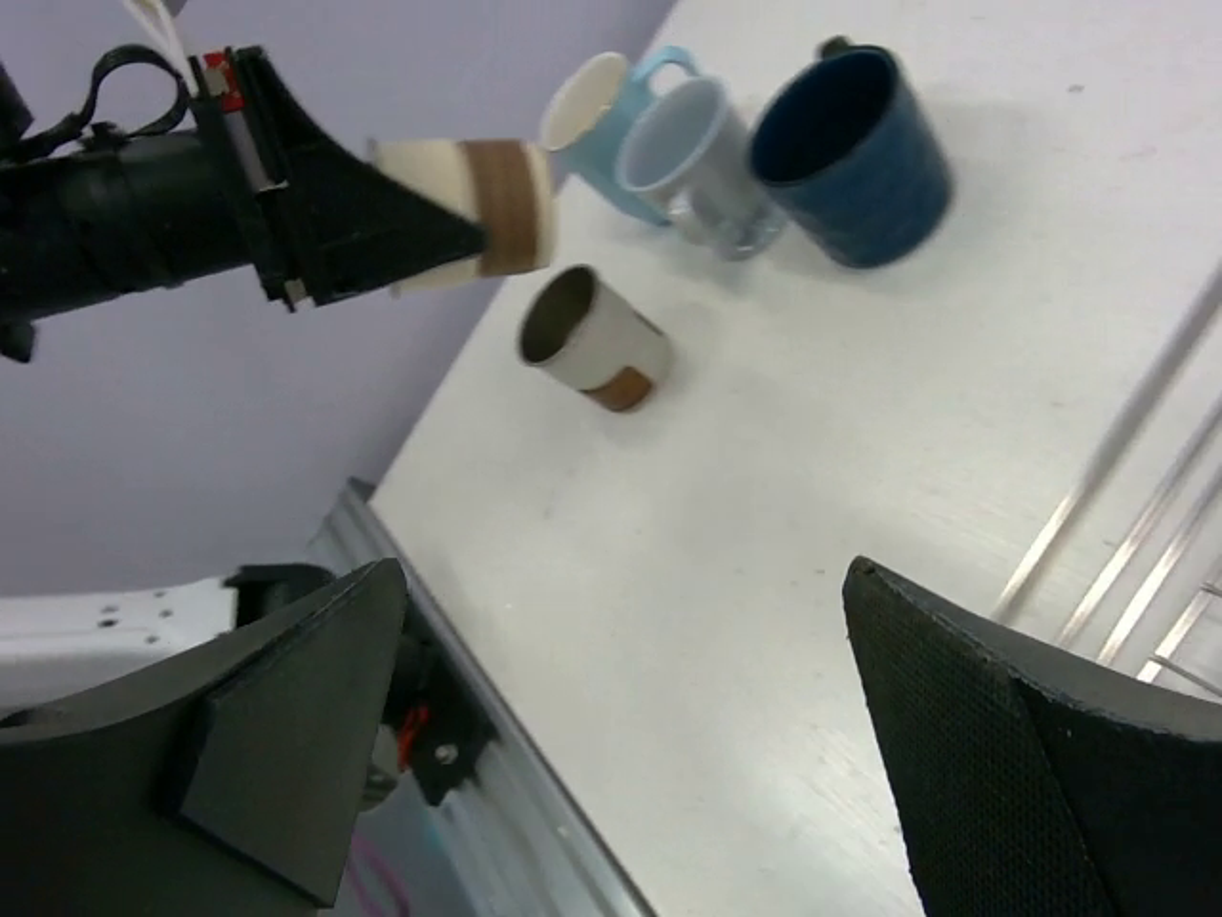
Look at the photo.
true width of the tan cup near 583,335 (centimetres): 7
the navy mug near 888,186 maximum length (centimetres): 11
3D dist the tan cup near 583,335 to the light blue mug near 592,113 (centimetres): 18
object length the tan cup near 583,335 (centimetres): 10
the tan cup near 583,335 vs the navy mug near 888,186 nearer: navy mug
